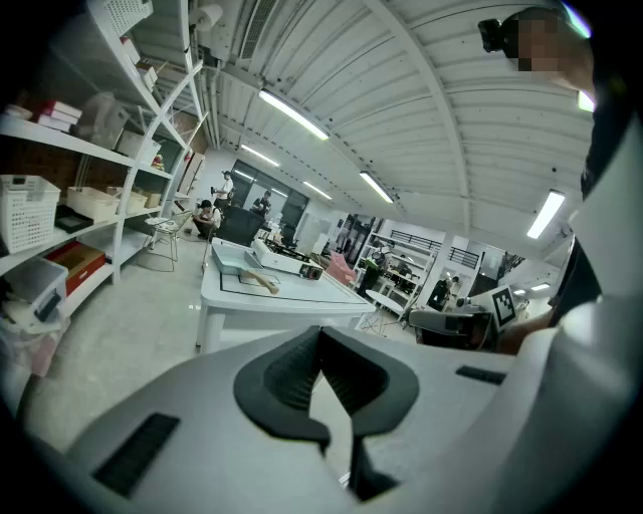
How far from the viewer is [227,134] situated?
331.4 cm

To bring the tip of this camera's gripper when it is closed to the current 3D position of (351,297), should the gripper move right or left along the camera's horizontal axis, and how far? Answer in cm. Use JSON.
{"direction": "right", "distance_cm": 15.5}

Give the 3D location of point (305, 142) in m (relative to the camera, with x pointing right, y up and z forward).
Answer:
(-0.337, 2.562, 2.952)

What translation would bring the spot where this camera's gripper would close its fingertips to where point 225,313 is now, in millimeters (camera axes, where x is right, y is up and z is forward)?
(-264, -104, 245)

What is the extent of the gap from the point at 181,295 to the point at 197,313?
12.36 inches

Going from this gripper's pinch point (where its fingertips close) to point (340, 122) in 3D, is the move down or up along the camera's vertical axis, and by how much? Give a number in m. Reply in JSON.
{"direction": "up", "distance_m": 2.213}

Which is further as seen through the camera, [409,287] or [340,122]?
[409,287]

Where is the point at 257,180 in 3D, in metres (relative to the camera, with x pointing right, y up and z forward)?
(-2.083, 2.486, 4.504)

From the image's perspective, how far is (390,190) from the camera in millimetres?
3398

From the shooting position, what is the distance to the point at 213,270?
41.9 centimetres

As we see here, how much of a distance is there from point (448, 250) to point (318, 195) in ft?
13.839

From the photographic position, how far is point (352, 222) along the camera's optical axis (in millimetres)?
4988

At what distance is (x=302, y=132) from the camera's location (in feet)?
8.520

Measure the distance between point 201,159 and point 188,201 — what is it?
46.25 inches

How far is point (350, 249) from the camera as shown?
5088 mm

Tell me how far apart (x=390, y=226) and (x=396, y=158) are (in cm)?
270.9

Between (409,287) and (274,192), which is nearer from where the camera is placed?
(409,287)

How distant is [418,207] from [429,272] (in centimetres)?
170.6

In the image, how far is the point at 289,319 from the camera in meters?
0.514

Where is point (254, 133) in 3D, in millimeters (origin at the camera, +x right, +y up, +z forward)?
(-1704, 3162, 3102)

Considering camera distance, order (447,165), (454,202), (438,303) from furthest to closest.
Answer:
(438,303) > (454,202) > (447,165)

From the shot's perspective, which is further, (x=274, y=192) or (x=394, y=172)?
(x=274, y=192)

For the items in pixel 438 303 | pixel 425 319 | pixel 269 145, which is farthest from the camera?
pixel 438 303

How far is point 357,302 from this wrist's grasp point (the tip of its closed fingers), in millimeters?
692

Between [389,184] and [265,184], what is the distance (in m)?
3.755

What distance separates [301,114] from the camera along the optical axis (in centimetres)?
166.7

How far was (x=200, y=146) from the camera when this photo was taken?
120.02 inches
